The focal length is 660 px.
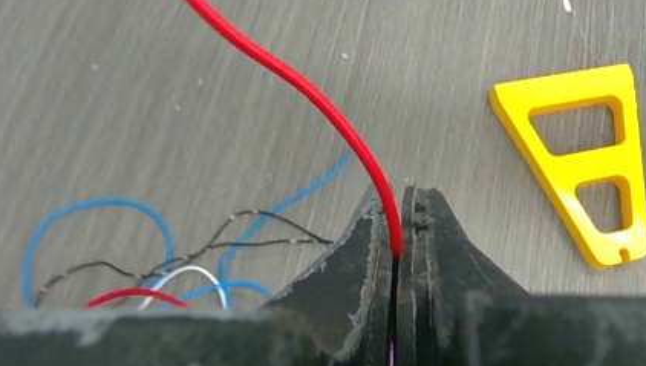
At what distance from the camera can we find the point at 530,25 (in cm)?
43.6

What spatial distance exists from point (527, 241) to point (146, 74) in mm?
255

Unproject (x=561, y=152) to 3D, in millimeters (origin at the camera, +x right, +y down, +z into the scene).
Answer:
(153, -19, 408)

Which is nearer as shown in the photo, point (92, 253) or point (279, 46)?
point (92, 253)

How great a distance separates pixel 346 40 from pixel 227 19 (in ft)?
0.257

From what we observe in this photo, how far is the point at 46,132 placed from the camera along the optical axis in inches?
16.20

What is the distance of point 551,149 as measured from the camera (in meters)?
0.408

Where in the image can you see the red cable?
[228,31]

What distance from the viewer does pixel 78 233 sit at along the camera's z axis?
1.292 feet

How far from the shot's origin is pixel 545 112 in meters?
0.415

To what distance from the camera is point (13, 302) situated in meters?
0.383

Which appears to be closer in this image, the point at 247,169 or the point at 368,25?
the point at 247,169

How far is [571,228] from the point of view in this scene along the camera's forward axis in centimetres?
38.5

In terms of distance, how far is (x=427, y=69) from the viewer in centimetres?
42.5

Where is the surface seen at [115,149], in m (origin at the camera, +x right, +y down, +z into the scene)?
(-0.119, -0.021, 0.408)

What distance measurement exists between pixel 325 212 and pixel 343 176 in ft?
0.080

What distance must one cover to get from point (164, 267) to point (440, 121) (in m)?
0.183

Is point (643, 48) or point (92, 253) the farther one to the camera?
point (643, 48)
